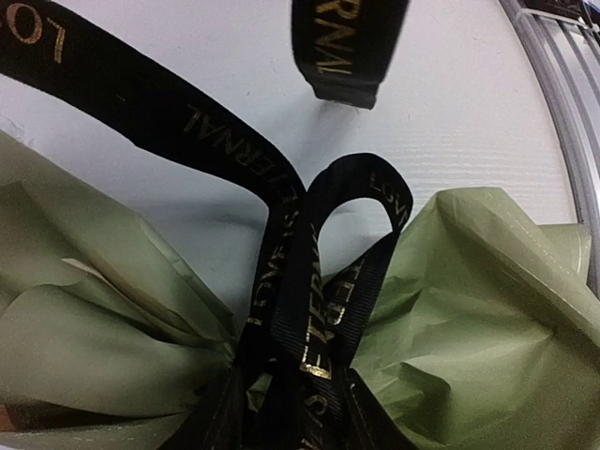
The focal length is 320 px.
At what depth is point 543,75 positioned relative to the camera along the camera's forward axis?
178 millimetres

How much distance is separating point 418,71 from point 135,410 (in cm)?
24.6

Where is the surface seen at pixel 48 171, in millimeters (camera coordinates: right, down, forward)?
(-125, -25, 130)

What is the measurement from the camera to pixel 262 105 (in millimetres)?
198

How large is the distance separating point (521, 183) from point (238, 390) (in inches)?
7.50

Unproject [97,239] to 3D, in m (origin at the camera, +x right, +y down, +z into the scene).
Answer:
(-0.082, 0.009, 0.117)

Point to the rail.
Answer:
[562, 94]

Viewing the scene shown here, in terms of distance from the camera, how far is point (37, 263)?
13.0 cm

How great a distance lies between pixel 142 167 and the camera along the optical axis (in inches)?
7.78

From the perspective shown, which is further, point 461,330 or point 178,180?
point 178,180

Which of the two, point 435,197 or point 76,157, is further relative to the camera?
point 76,157

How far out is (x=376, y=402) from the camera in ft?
0.228

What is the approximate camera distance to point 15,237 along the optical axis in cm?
13.1

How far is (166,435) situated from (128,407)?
17 millimetres

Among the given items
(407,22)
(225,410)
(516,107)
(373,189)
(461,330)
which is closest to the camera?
(225,410)

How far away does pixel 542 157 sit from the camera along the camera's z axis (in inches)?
6.47

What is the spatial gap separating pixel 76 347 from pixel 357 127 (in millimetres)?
182

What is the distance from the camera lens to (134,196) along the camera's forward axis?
0.192 m
